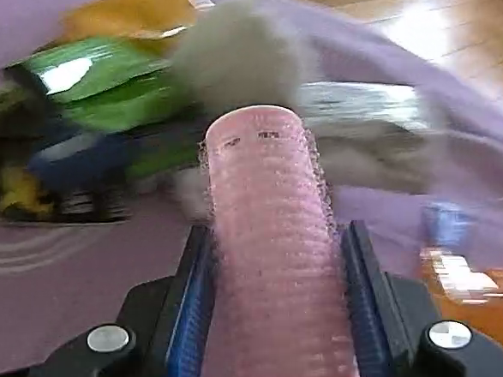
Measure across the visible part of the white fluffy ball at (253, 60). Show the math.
True size ≈ 6.1 cm
Endpoints: (199, 103), (295, 28)
Size in pixels = √((295 − 199)² + (103 − 28)²) = 122 px
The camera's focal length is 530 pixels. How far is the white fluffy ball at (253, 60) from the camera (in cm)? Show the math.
Distance from the camera = focal length × true size / size in pixels = 530 × 6.1 / 122 = 26.5 cm
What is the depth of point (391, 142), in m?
0.245
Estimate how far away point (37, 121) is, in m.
0.247
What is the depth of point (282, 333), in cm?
9.8
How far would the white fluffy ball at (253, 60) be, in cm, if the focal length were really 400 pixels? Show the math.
Distance from the camera = focal length × true size / size in pixels = 400 × 6.1 / 122 = 20.0 cm
